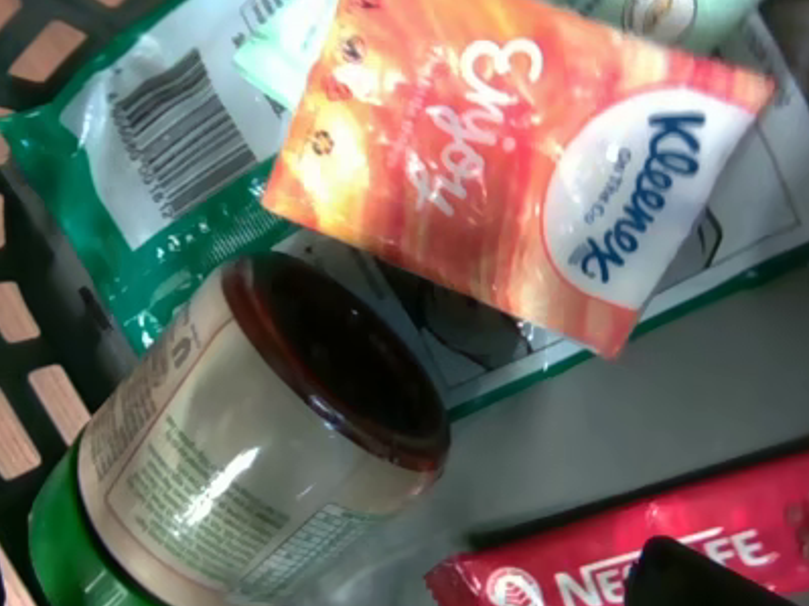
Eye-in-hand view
**Question:** If a waterline drawn on the image rose steadily from its bottom edge, which of the green packet seen at 144,150 or the brown jar lid would it reach first?
**Answer:** the brown jar lid

**Question:** Is it wrong to say that the brown jar lid sits right of the green packet seen at 144,150 from the camera's point of view?
**Answer:** no

**Question:** Cutting the print down the middle and keeping only the left piece, would you still have most of the green packet seen at 144,150?
**Answer:** yes

**Question:** If this photo were rotated 180 degrees, which would then sit nearer the top edge, the brown jar lid or the green packet seen at 144,150?
**Answer:** the brown jar lid

